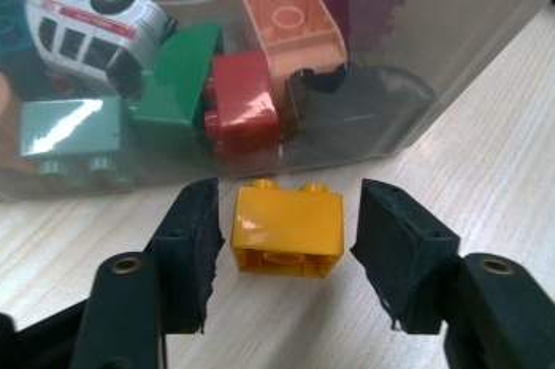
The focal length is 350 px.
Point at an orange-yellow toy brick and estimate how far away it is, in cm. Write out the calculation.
Position in the image: (287, 220)
Endpoints: (233, 224), (342, 231)
Size in the image = sqrt((342 - 233)**2 + (231 - 224)**2) = 109 px
True size ~ 2.9 cm
Distance = focal length * true size / size in the image = 350 * 2.9 / 109 = 9.3 cm
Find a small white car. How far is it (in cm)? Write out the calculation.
Position in the image: (99, 37)
Endpoints: (37, 49), (159, 49)
Size in the image = 159 - 37 = 122 px
True size ~ 2.3 cm
Distance = focal length * true size / size in the image = 350 * 2.3 / 122 = 6.6 cm
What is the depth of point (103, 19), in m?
0.063
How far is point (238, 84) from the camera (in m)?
0.086
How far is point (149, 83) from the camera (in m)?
0.081
